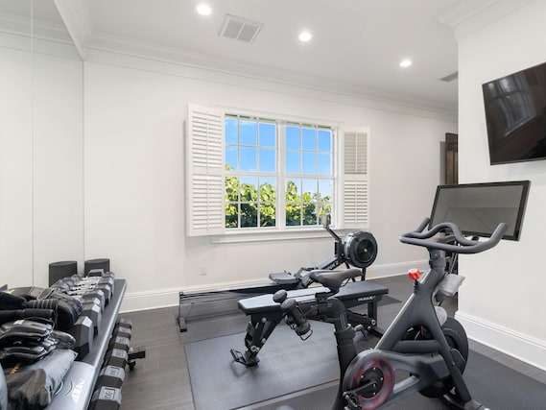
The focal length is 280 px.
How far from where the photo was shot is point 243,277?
400 cm

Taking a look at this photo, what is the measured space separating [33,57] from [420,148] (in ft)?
18.4

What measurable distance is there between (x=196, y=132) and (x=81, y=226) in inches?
67.4

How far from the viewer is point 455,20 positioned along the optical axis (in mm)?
2874

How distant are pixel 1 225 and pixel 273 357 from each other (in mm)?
2252

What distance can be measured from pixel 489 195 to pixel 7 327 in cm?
281

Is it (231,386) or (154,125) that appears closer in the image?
(231,386)

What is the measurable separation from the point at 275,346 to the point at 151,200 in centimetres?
228

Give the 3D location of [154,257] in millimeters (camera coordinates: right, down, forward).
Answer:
(-1482, 663, 3544)

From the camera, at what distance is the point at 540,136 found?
2.20 metres

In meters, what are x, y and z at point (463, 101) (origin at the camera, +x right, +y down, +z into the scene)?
(1.93, -1.05, 2.82)

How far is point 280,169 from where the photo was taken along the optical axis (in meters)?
4.32

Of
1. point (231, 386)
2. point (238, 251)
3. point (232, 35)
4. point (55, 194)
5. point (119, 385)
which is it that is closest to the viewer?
point (119, 385)

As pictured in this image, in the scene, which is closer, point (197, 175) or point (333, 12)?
point (333, 12)

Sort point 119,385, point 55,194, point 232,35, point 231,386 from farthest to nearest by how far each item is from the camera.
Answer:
point 232,35
point 55,194
point 231,386
point 119,385

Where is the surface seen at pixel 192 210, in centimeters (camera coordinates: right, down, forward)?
(-102, 7, 355)

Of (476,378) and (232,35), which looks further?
(232,35)

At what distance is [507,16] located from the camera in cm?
248

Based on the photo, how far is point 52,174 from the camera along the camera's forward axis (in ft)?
8.75

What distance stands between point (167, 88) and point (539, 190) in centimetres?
402

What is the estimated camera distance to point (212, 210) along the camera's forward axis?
12.1ft

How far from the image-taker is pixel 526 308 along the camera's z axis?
2333mm

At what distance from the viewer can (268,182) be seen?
4309 mm
